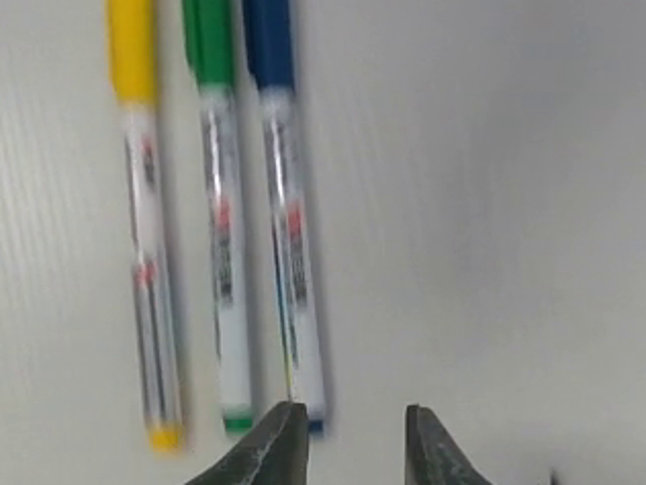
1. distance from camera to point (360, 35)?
247 mm
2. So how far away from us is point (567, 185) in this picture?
240 mm
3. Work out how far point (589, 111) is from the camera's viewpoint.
242 mm
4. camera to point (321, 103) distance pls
246 mm
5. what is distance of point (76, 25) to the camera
252 mm
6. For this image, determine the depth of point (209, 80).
240 mm
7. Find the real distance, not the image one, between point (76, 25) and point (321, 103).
76 mm
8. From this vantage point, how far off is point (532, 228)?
239 mm
